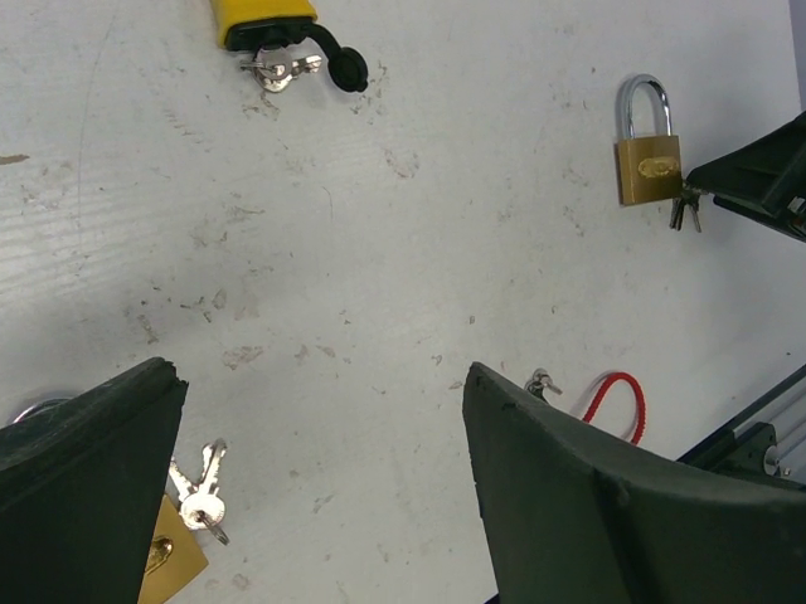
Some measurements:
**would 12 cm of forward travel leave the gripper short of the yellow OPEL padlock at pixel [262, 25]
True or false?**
true

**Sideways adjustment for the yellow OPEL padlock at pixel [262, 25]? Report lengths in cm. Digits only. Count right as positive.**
-3.3

